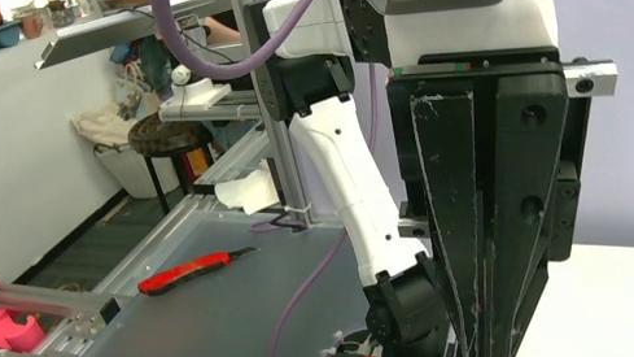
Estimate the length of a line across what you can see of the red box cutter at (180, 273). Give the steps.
Actual size ~ 14.5 cm
Edges: (141, 291), (235, 250)
Apparent size = sqrt((235 - 141)**2 + (291 - 250)**2) = 103 px
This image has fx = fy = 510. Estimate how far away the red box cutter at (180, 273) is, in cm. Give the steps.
Distance from the camera = focal length * actual size / apparent size = 510 * 14.5 / 103 = 71.8 cm
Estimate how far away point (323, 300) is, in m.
0.707
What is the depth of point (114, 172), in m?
2.354
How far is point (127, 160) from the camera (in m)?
2.285
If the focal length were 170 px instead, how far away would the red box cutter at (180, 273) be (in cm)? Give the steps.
Distance from the camera = focal length * actual size / apparent size = 170 * 14.5 / 103 = 23.9 cm
